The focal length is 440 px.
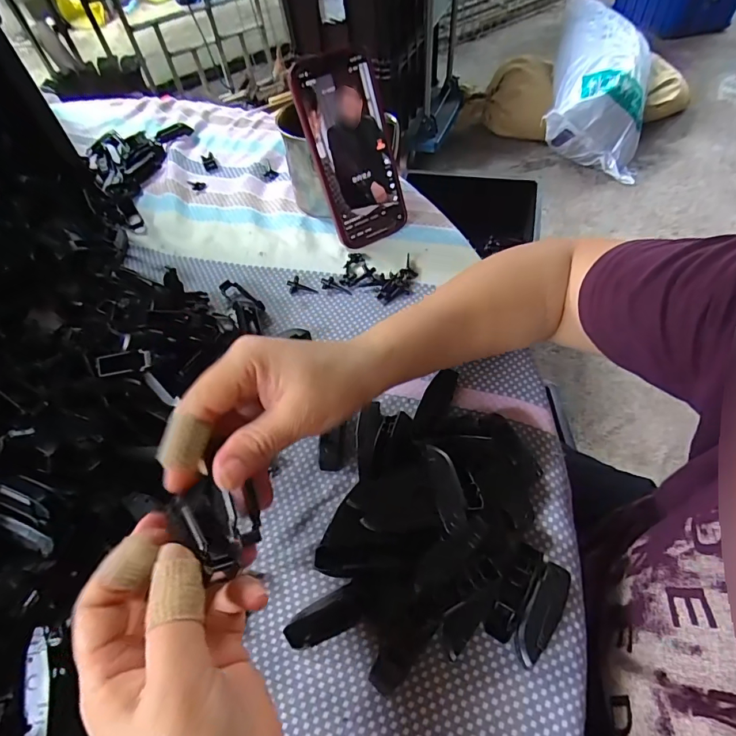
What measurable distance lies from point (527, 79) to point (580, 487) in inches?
82.50

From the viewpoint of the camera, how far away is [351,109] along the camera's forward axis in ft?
1.28

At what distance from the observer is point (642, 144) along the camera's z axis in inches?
75.40

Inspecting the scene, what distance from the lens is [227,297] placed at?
0.42 metres

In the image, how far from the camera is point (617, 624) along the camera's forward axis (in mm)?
292

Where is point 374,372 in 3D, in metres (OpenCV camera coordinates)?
(0.004, 0.002, 0.249)

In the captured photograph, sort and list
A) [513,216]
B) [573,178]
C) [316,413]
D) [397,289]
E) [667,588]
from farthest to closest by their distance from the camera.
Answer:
[573,178] → [513,216] → [397,289] → [667,588] → [316,413]

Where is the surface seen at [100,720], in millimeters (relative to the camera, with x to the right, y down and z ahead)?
(-99, 131, 162)

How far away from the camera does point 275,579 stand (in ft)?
0.90

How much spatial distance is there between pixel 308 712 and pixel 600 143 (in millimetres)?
2145

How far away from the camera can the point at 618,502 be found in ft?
1.61

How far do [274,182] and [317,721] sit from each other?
511 millimetres

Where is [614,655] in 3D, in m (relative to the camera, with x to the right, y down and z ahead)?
(0.160, 0.186, 0.282)

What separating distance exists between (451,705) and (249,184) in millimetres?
519

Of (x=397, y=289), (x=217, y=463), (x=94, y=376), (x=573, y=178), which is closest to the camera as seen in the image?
(x=217, y=463)

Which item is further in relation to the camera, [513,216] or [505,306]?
[513,216]

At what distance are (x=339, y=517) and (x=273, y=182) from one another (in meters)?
0.42

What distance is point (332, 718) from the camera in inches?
9.11

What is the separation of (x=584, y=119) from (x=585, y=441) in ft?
4.20

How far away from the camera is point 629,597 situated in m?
0.28

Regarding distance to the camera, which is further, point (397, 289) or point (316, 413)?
point (397, 289)

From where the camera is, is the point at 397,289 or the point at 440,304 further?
the point at 397,289

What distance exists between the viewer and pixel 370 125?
0.40 m
